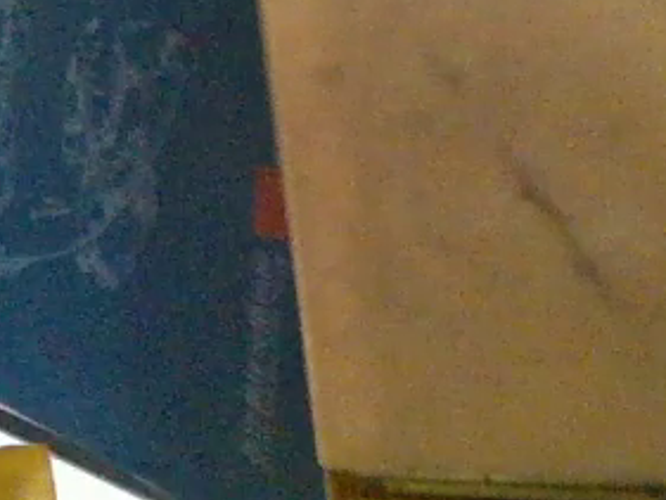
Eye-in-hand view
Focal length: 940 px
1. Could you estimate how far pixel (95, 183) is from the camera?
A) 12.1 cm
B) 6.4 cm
A) 12.1 cm
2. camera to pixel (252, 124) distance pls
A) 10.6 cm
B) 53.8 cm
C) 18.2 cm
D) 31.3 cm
A) 10.6 cm
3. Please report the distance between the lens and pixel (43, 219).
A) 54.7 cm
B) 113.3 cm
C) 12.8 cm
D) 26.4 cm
C) 12.8 cm
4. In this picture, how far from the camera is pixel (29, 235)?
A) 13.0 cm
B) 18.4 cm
A) 13.0 cm
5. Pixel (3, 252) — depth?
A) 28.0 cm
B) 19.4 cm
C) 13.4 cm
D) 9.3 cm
C) 13.4 cm
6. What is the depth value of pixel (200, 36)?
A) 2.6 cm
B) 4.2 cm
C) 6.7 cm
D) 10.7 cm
D) 10.7 cm
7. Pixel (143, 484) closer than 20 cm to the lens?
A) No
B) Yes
B) Yes
